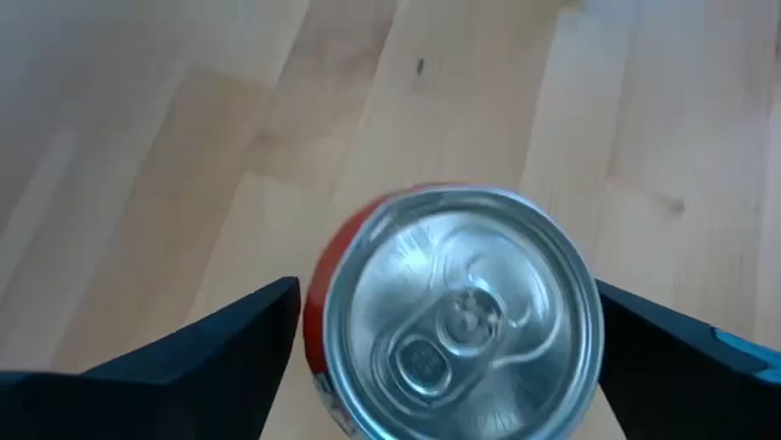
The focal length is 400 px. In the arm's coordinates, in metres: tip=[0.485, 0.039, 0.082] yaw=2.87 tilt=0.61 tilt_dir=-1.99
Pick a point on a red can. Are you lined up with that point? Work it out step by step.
Red can: pixel (458, 324)
Going straight down, the gripper lands at: (430, 292)
Gap right in the image: about 0.002 m
Gap up in the image: about -0.009 m
Image right, in the arm's axes = (cos(yaw), sin(yaw)) = (cos(2.87), sin(2.87)) = (-0.963, 0.268)
Image up, in the arm's axes = (-sin(yaw), cos(yaw)) = (-0.268, -0.963)
Move = gap right * image right + gap up * image up = 0.002 * (-0.963, 0.268) + (-0.009) * (-0.268, -0.963) = (0.000, 0.009) m
Target = tip + move = (0.485, 0.039) + (0.000, 0.009) = (0.485, 0.048) m
Distance to move = sqrt(0.000^2 + 0.009^2) = 0.009 m
Lined up (within 0.02 m)? 0.009 < 0.02, so yes
